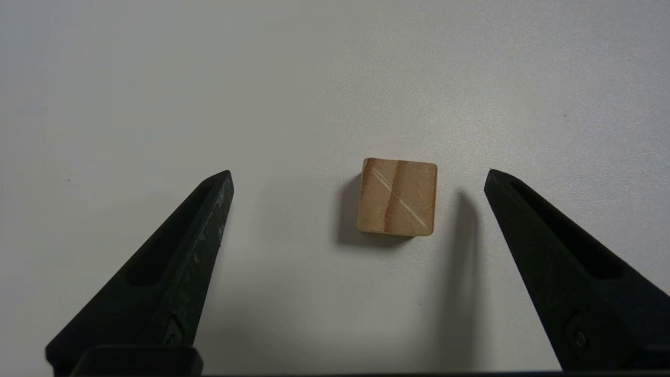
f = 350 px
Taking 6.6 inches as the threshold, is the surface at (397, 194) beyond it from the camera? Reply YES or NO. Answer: NO
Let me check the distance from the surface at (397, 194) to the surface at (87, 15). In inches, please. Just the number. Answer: 6.6
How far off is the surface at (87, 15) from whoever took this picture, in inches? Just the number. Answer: 6.4
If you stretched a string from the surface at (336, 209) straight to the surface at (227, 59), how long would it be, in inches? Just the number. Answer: 3.3
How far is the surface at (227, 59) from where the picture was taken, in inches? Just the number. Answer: 6.1
